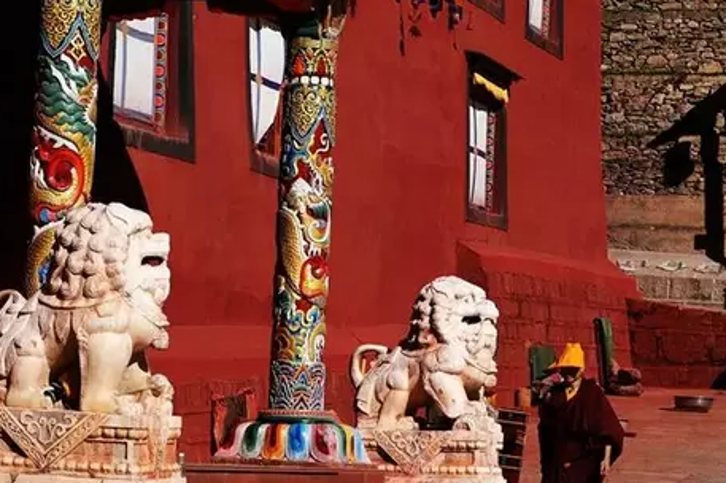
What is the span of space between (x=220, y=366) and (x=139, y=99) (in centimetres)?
179

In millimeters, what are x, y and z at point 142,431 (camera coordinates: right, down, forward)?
(-922, 792, 10451)

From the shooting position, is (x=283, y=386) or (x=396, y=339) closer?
(x=283, y=386)

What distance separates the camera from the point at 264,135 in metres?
17.7

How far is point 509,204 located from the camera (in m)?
22.9

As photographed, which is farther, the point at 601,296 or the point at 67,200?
the point at 601,296

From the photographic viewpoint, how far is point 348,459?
13548 millimetres

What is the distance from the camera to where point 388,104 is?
65.6 feet

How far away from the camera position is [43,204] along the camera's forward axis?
1132 cm

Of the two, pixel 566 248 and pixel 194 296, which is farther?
pixel 566 248

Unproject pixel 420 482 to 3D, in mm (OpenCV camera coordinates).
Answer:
(307, 1294, 13502)

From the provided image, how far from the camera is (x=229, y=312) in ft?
55.7

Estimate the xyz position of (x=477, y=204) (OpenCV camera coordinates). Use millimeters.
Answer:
(1019, -333, 22300)

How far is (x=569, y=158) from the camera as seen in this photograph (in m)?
24.7

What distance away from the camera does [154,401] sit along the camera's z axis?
1075cm

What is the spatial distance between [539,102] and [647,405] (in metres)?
3.10

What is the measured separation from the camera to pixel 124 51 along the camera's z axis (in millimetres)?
15793

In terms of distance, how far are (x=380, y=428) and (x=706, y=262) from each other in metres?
19.5

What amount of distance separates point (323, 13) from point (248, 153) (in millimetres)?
3388

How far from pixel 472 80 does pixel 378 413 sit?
27.6 ft

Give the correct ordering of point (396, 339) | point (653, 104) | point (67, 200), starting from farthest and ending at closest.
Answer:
point (653, 104)
point (396, 339)
point (67, 200)

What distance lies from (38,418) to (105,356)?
1.26 ft

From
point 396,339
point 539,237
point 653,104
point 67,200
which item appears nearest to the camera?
point 67,200
